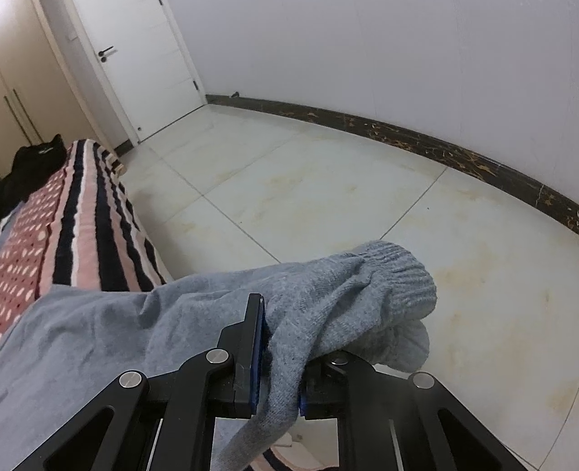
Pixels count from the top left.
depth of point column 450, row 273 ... 67.2 cm
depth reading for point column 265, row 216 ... 103.8 cm
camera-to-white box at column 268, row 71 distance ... No white box visible
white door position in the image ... column 136, row 41
